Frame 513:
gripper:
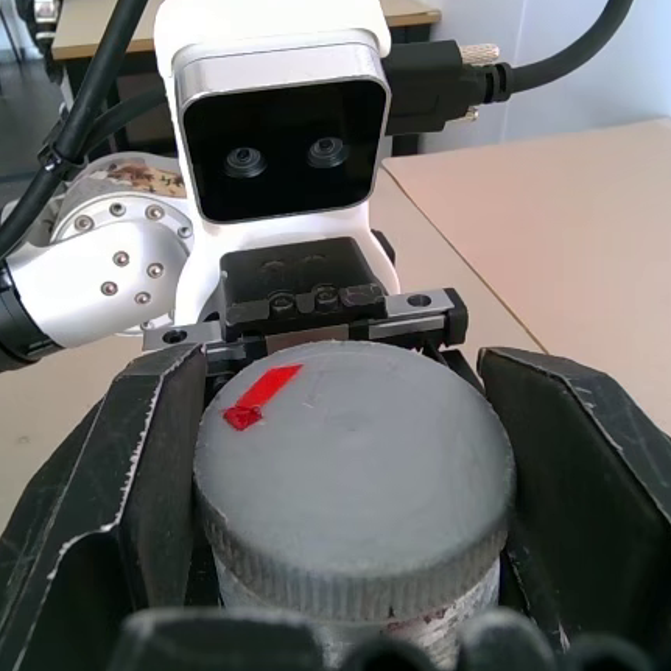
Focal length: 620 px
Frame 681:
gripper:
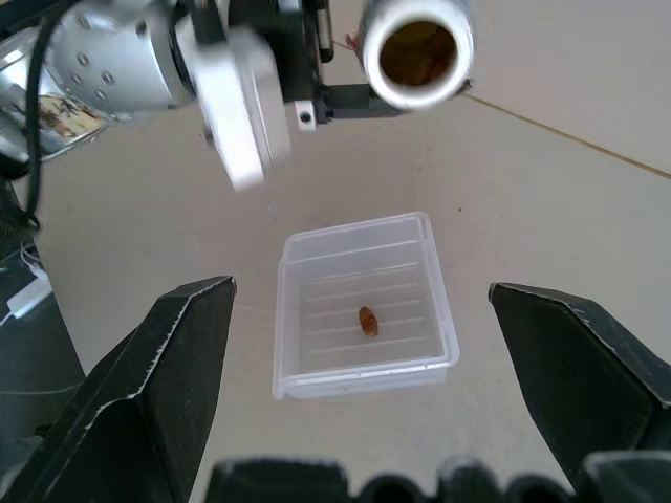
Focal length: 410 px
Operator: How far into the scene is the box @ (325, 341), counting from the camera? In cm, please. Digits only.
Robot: 26.9
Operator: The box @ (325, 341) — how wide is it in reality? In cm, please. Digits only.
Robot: 11.0
